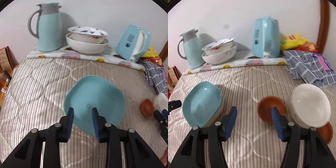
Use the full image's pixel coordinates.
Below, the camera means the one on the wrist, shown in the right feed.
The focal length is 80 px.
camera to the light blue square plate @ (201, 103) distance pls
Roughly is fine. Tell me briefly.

The light blue square plate @ (201, 103) sits about 22 cm away.

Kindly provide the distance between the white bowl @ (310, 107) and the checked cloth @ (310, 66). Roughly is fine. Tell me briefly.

Straight line: 18 cm.

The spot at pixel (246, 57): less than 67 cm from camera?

yes

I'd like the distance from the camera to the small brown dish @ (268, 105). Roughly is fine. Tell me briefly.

Approximately 20 cm.

